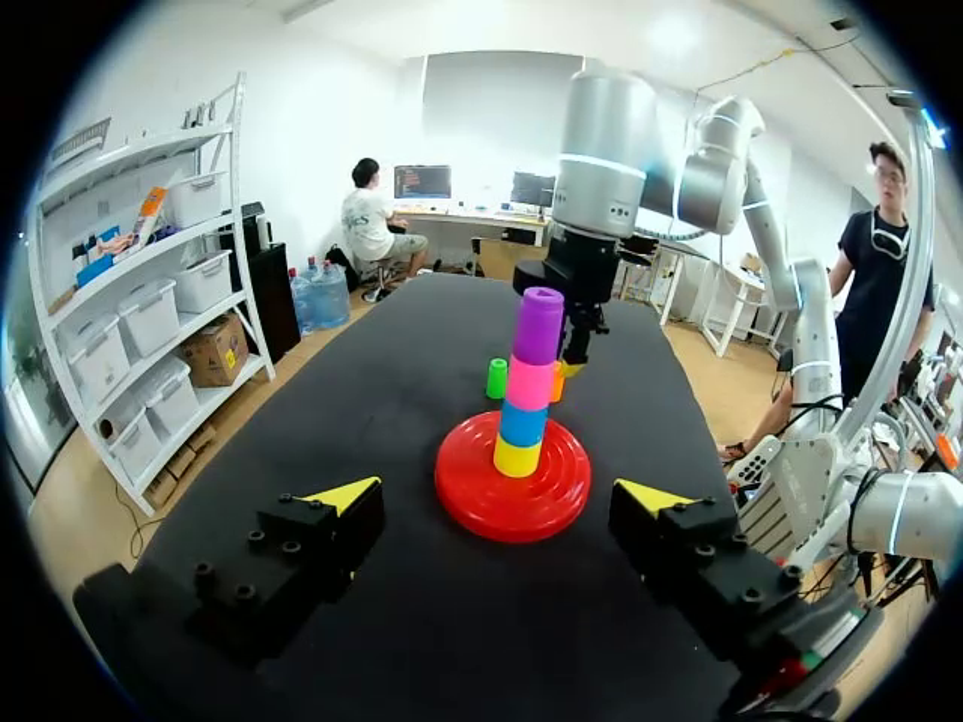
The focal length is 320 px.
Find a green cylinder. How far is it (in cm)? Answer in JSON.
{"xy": [497, 367], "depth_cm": 42.9}
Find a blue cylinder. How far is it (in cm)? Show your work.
Position in the image: (522, 427)
Edges: (500, 421), (544, 428)
Size in the image = √((544 - 500)² + (428 - 421)²) = 45 px
Actual size ≈ 4.1 cm
Depth = focal length · actual size / size in the image = 320 · 4.1 / 45 = 29.2 cm
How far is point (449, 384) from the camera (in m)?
0.472
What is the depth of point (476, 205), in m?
2.635
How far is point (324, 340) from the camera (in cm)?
183.9
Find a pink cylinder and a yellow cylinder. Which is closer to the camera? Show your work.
Pink cylinder: at (530, 382), depth ≈ 25.5 cm
Yellow cylinder: at (516, 462), depth ≈ 30.0 cm
Comparison: 25.5 < 30.0
Answer: pink cylinder
